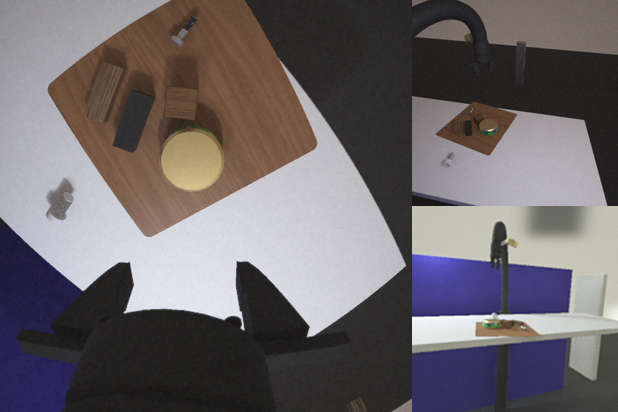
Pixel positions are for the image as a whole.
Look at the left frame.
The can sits 24.7 centimetres from the gripper's fingertips.
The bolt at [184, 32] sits 31.1 centimetres from the gripper's fingertips.
